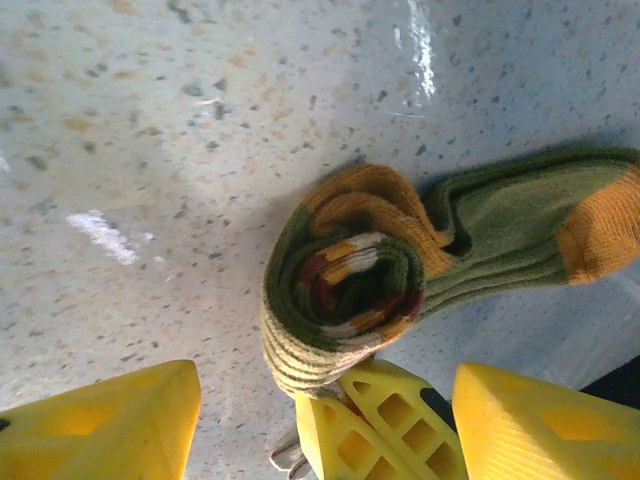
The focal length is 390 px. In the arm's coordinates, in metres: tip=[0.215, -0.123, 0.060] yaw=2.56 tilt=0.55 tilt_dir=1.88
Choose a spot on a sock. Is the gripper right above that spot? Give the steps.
Sock: at (367, 260)
Going straight down, the gripper lands at: (281, 291)
Error right in the image: about 0.027 m
Error up in the image: about 0.003 m
Image right, in the arm's axes = (cos(yaw), sin(yaw)) = (cos(2.56), sin(2.56)) = (-0.836, 0.549)
Image up, in the arm's axes = (-sin(yaw), cos(yaw)) = (-0.549, -0.836)
Move = error right * image right + error up * image up = 0.027 * (-0.836, 0.549) + 0.003 * (-0.549, -0.836) = (-0.024, 0.012) m
Goal = tip + move = (0.215, -0.123) + (-0.024, 0.012) = (0.191, -0.111) m
Distance to move = sqrt((-0.024)^2 + 0.012^2) = 0.027 m
Lined up (within 0.02 m)? 0.027 >= 0.02, so no
